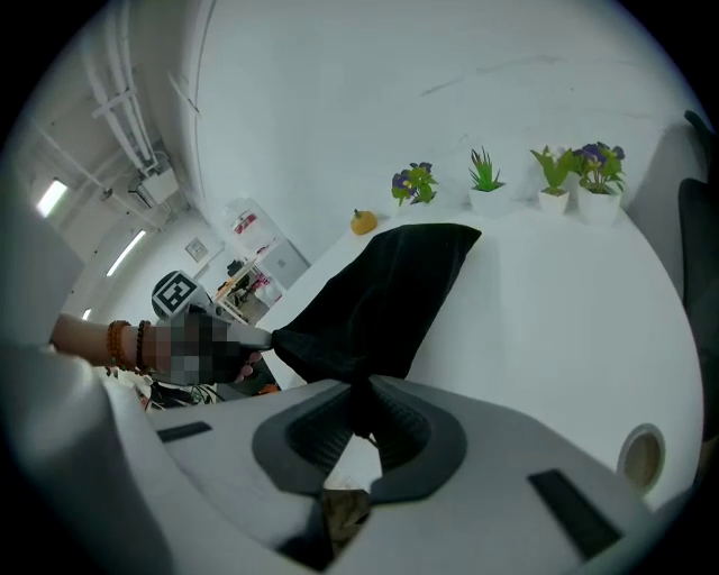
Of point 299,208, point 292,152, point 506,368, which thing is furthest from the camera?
point 299,208

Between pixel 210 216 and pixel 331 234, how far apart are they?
3721 millimetres

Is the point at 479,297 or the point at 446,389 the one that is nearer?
the point at 446,389

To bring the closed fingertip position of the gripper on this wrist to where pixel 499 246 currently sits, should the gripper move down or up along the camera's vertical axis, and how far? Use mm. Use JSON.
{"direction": "up", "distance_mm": 132}

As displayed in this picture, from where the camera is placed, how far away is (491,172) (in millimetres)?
257

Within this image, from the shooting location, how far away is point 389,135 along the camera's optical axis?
37.3 centimetres

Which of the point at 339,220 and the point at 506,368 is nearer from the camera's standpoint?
the point at 506,368

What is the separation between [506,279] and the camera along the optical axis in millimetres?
206

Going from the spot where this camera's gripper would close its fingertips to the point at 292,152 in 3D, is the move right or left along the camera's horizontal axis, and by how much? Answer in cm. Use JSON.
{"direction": "left", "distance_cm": 29.1}

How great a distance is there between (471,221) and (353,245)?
1.226 feet

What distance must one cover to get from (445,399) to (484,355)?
0.443 ft

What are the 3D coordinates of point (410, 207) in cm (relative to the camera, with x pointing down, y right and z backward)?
(-21.6, 12.9, -40.5)

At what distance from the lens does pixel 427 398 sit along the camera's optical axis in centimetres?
7.3

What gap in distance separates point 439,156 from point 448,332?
0.44 meters

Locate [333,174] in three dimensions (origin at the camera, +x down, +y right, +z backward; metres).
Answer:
(-0.455, -0.109, -0.586)

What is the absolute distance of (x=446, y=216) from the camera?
1.350ft

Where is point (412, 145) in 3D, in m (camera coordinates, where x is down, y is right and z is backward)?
(-0.391, 0.141, -0.364)

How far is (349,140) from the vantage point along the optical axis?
0.44 meters

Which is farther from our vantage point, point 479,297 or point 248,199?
point 248,199

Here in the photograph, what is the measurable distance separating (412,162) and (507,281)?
0.41m

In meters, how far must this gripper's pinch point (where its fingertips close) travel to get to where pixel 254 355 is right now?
0.18

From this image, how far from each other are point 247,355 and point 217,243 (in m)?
5.30

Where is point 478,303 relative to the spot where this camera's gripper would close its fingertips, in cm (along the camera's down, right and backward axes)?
(-3.4, 17.0, -10.2)

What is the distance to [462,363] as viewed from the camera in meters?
0.17

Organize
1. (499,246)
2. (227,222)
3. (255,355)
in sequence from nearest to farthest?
1. (255,355)
2. (499,246)
3. (227,222)

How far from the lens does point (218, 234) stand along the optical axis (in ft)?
11.20

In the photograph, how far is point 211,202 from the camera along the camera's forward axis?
1.93 metres
